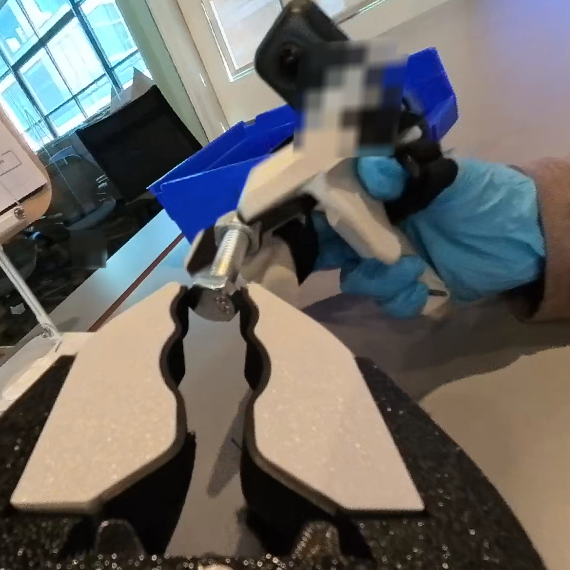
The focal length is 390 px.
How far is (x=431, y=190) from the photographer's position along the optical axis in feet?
0.66

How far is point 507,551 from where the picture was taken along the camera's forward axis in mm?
62

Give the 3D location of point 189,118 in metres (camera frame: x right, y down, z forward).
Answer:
(-1.093, -1.788, 4.309)

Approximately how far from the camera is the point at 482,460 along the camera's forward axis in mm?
189

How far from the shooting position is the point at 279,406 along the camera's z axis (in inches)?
3.17

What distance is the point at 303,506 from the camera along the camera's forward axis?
6.5cm

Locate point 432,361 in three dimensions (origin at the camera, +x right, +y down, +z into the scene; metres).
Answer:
(0.082, 0.046, 0.245)

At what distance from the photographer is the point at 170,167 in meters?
1.70

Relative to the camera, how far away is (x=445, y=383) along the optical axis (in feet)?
0.75

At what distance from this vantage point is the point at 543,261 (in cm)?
21.9

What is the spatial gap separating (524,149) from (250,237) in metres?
0.38

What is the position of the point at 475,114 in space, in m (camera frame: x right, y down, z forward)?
(0.222, -0.205, 0.557)

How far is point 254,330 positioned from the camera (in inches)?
4.09
